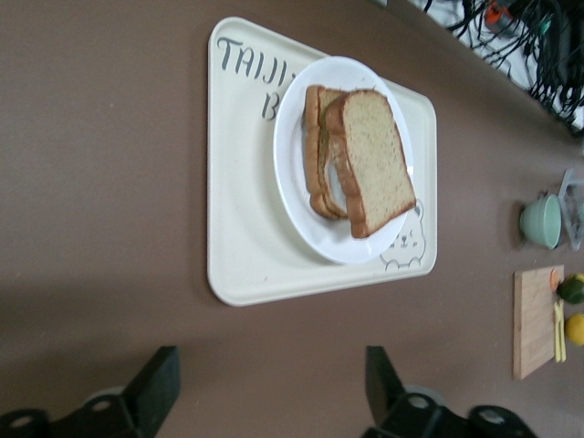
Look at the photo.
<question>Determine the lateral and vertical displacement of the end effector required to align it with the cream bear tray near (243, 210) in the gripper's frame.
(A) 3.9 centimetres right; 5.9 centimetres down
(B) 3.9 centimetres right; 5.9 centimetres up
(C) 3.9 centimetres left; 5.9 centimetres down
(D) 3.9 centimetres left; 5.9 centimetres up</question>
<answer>D</answer>
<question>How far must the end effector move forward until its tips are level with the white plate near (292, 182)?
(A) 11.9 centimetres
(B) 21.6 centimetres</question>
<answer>B</answer>
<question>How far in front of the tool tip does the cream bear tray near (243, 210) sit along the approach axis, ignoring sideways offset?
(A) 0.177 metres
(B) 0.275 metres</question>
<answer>A</answer>
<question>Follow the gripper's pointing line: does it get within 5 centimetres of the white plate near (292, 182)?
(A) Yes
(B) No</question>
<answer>B</answer>
